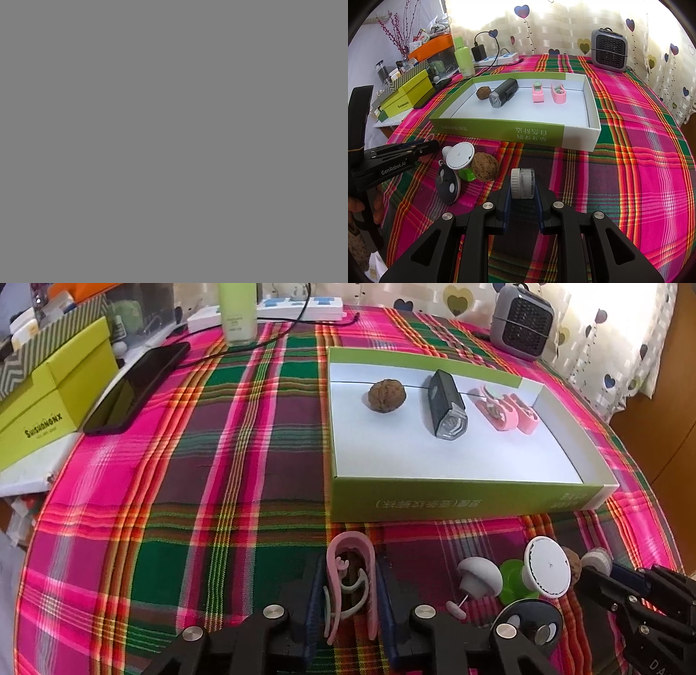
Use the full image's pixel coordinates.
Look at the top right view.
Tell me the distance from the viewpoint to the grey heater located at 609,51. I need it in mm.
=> 248 mm.
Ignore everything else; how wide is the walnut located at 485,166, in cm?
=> 2.8 cm.
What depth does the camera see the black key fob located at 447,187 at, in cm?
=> 12.1 cm.
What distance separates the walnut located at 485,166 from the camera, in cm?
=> 11.8 cm.
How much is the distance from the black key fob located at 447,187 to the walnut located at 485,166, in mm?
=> 51 mm.
